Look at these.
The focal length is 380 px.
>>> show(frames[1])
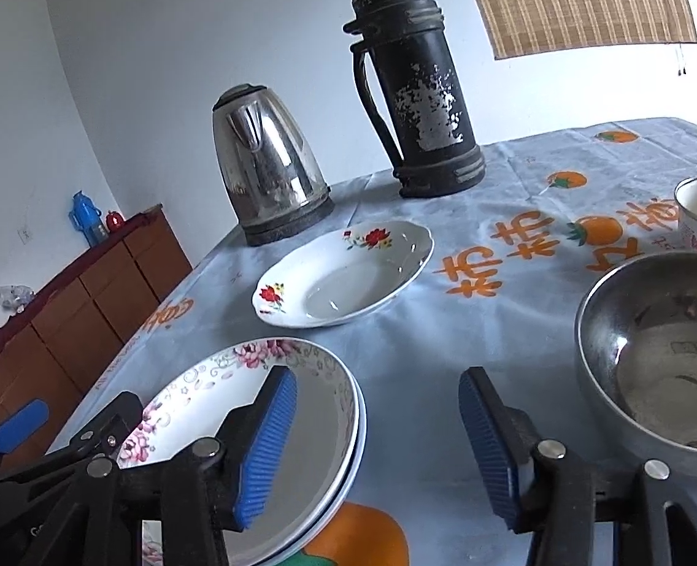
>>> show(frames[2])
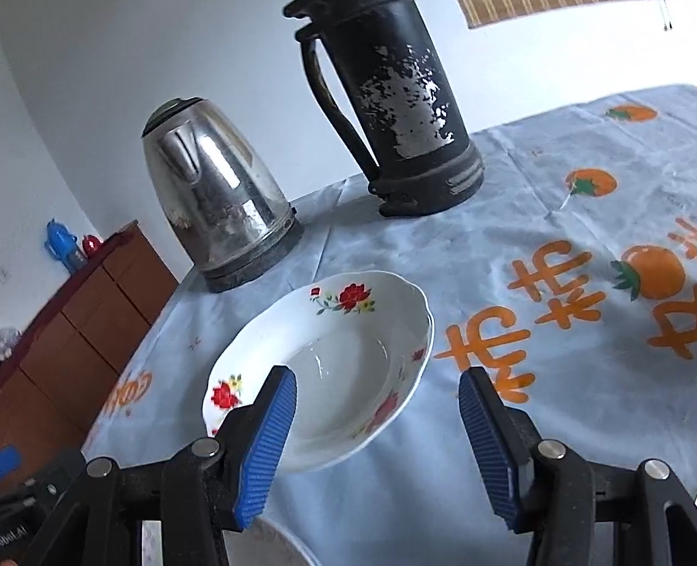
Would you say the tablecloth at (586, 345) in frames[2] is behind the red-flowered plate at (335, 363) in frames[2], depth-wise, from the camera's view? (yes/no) no
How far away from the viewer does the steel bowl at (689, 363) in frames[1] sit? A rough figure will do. It's 12 cm away.
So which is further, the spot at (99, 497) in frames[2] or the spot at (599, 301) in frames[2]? My answer is the spot at (599, 301) in frames[2].
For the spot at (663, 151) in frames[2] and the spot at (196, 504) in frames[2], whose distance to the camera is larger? The farther one is the spot at (663, 151) in frames[2].
